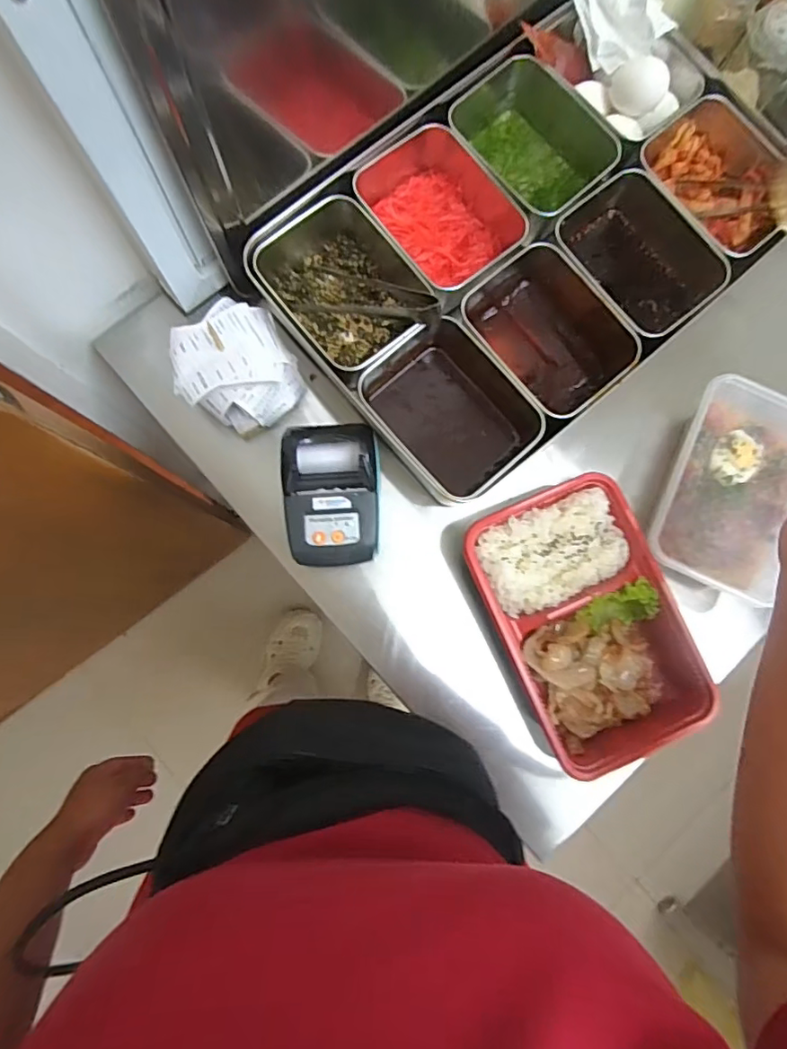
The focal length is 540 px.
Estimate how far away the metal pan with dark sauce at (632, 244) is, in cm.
48.1
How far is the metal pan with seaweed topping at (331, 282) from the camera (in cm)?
47.1
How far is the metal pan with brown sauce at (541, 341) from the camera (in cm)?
48.0
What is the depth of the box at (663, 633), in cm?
45.0
